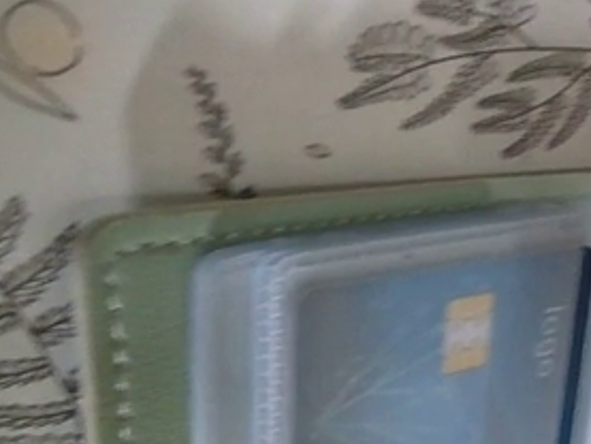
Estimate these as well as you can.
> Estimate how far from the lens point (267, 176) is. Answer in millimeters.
Close to 105 mm.
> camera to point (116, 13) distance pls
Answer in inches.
I'd say 4 in.
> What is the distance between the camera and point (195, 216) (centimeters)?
Looks like 10 cm.
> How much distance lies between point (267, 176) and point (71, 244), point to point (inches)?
I get 1 in.
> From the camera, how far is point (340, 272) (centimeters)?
Roughly 10 cm from the viewpoint.
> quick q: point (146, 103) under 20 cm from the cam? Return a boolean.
True
